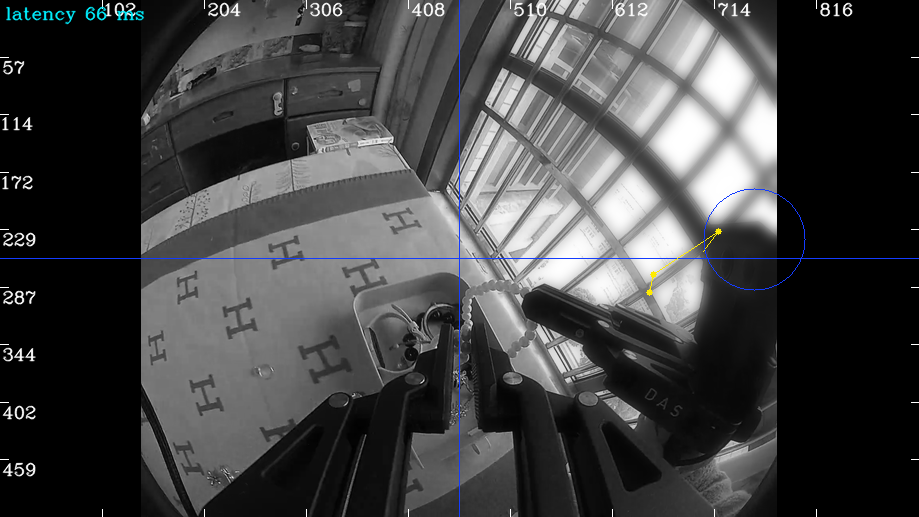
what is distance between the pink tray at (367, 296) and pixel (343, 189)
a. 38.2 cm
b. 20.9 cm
b. 20.9 cm
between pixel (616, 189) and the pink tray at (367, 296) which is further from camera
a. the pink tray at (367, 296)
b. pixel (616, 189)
b. pixel (616, 189)
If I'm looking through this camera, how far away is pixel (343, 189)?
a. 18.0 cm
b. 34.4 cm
b. 34.4 cm
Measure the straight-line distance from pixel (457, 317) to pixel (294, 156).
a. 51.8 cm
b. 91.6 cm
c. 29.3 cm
b. 91.6 cm
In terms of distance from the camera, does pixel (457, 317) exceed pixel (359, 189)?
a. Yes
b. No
b. No
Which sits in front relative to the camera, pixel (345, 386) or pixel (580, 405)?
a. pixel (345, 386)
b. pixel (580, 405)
b. pixel (580, 405)
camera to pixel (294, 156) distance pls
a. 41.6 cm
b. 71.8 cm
b. 71.8 cm
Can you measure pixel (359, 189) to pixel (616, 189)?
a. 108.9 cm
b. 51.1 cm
b. 51.1 cm
